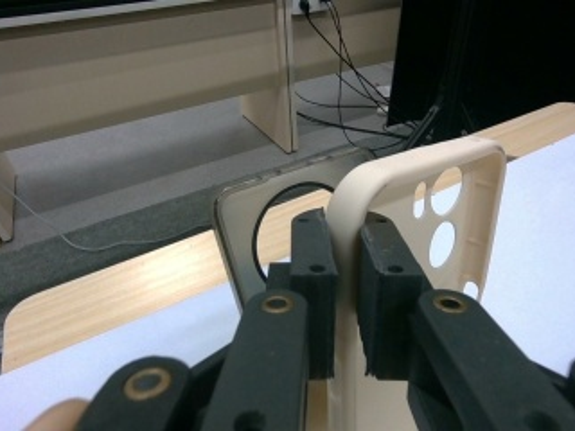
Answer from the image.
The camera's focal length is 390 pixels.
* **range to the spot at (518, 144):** 0.51 meters
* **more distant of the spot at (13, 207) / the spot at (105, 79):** the spot at (13, 207)
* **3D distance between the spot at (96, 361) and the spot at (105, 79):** 1.34 meters
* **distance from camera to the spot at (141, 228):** 1.52 meters
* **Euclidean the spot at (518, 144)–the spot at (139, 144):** 1.94 meters
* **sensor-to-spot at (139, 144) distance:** 2.09 meters
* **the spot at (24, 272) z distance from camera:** 1.38 meters
